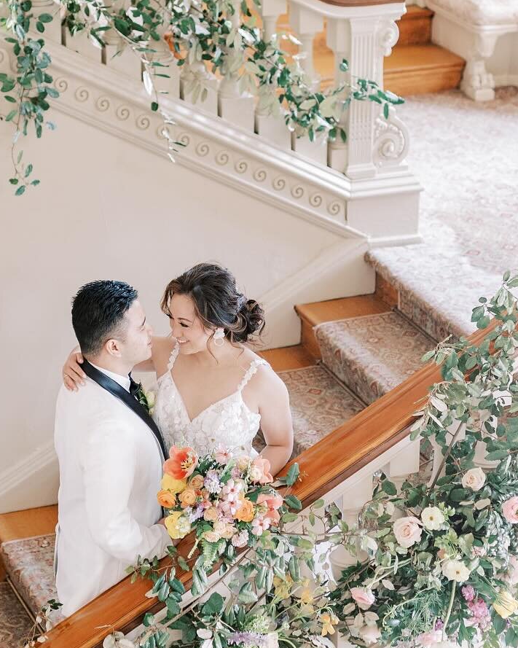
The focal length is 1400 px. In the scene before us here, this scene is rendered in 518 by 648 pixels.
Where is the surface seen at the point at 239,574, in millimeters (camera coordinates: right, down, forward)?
(-49, 624, 3491)

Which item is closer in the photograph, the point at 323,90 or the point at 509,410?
the point at 509,410

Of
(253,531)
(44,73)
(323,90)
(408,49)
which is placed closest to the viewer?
(253,531)

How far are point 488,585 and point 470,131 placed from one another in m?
3.53

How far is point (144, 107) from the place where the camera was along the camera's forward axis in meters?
4.83

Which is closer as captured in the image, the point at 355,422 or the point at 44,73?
the point at 355,422

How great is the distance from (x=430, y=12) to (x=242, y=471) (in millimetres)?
4674

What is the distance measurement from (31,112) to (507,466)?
2.03 meters

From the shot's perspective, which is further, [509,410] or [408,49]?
[408,49]

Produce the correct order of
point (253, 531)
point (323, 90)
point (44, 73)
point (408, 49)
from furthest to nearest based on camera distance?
point (408, 49)
point (323, 90)
point (44, 73)
point (253, 531)

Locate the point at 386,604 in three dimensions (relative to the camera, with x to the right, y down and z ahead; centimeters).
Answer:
(33, 73, 367)

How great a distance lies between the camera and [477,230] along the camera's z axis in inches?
221

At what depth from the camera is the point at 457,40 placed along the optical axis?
24.2ft

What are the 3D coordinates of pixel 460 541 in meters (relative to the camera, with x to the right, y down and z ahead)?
(0.51, 0.55, 3.55)

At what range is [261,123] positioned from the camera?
4999 mm

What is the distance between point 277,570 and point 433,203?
2.75 meters

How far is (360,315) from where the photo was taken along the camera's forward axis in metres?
5.23

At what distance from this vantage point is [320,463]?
355cm

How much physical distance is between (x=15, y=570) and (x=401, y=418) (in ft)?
5.91

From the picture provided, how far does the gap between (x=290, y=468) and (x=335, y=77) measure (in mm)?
2006

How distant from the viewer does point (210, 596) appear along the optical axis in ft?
11.6

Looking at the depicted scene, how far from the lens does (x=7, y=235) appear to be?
482 cm

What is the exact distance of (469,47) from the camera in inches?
286
